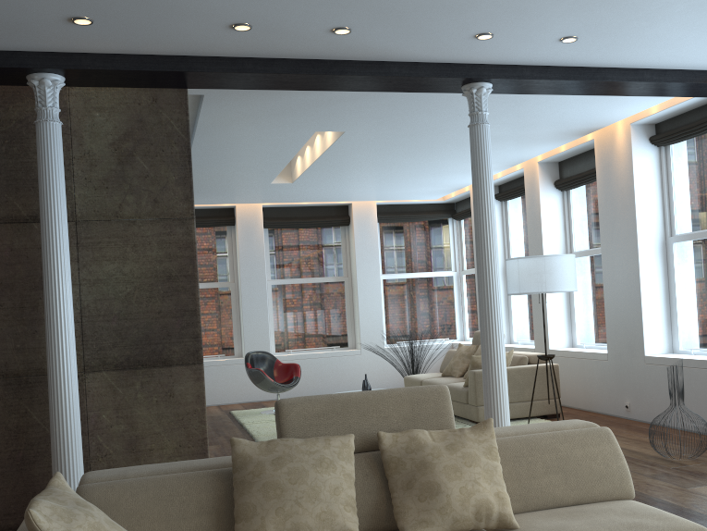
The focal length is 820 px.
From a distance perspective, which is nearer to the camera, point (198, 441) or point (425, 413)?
point (425, 413)

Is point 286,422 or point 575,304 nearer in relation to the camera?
point 286,422

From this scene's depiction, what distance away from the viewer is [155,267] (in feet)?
18.5

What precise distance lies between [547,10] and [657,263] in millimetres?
4079

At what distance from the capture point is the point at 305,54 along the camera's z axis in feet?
17.9

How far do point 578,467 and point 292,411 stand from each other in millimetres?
1296

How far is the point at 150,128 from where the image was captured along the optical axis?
5.71 meters

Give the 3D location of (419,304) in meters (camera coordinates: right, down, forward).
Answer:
(1.09, 0.65, 13.54)

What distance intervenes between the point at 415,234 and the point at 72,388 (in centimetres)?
899

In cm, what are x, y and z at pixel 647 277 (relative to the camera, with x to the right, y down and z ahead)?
(295, 11, 810)

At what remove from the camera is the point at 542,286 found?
25.9 ft

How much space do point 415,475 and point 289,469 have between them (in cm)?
52

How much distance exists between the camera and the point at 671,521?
319 cm

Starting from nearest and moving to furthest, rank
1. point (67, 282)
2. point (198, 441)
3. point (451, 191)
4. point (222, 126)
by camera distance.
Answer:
point (67, 282) < point (198, 441) < point (222, 126) < point (451, 191)

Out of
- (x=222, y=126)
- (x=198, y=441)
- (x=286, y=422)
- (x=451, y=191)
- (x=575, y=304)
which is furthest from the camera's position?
(x=451, y=191)

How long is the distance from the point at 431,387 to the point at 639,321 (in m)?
5.12

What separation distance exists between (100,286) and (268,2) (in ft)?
7.34

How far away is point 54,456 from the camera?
5.16 metres

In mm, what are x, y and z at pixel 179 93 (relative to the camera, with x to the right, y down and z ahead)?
(-1196, -1180, 5772)

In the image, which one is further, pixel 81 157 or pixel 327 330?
pixel 327 330

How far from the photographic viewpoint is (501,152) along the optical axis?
9317 millimetres

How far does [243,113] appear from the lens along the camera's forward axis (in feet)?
22.8

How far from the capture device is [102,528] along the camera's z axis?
9.02ft
